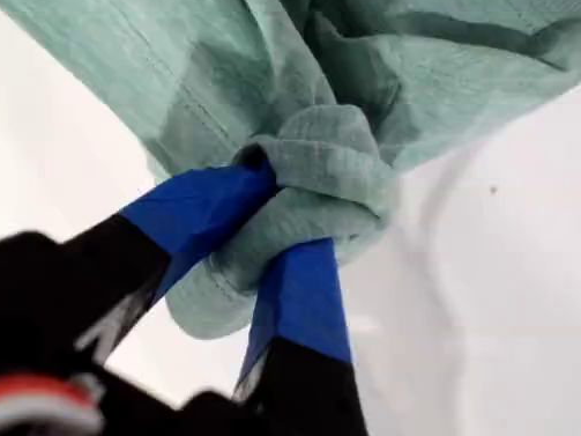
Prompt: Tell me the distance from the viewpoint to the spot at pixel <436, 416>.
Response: 0.265 m

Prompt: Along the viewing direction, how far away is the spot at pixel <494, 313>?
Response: 0.233 m

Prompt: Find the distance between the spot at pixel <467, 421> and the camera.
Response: 0.261 m

